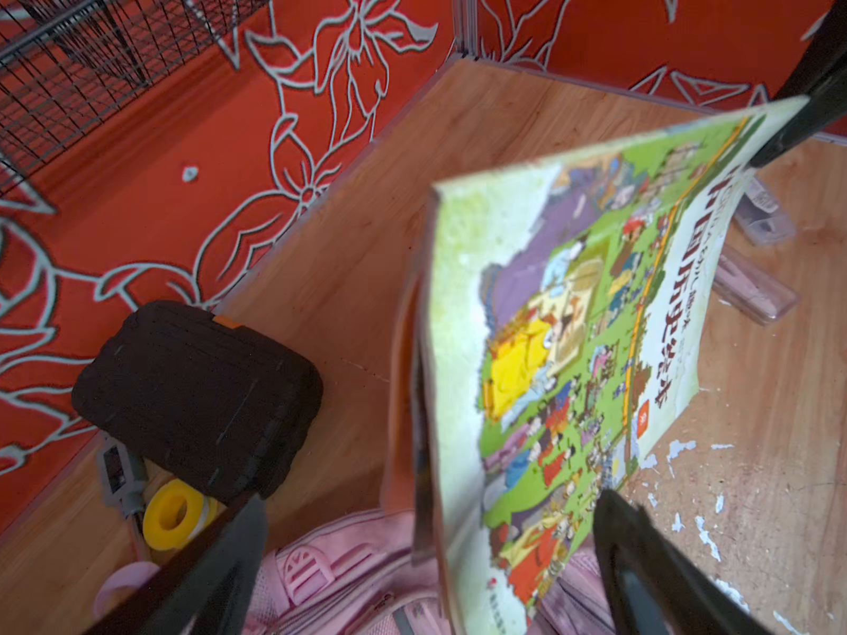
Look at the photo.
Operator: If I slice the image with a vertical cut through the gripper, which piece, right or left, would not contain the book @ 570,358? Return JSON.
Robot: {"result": "left"}
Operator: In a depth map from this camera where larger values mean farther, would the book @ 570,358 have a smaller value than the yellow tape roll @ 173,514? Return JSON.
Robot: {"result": "yes"}
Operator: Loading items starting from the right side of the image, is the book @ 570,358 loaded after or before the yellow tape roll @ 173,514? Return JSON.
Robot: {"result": "before"}
